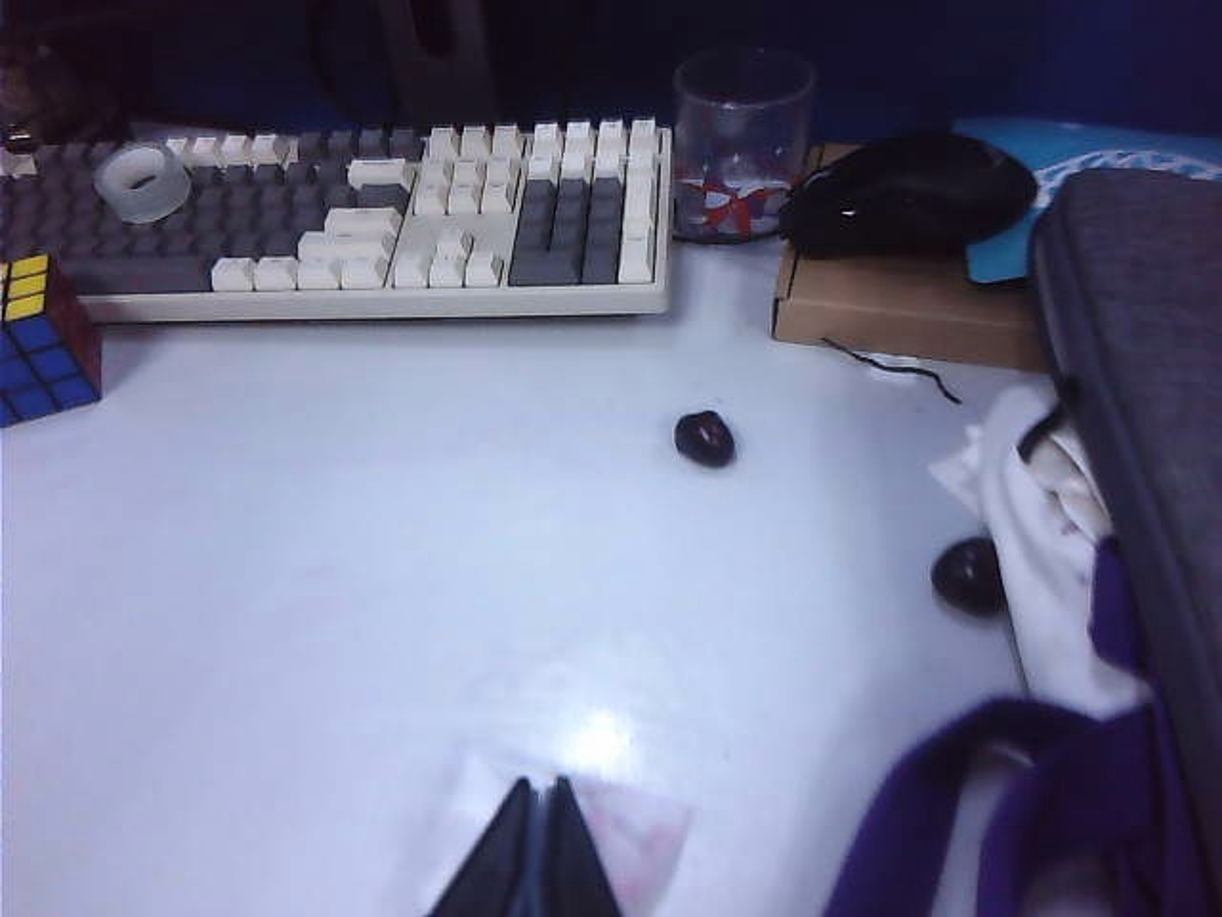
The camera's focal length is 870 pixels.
Input: Should a planner that only sees the right half of the picture be able to grasp the mouse?
[A] no
[B] yes
Output: B
Input: If air were blown at the mouse from the photo's middle outward, which way would the mouse be pushed, right or left?
[A] right
[B] left
Output: A
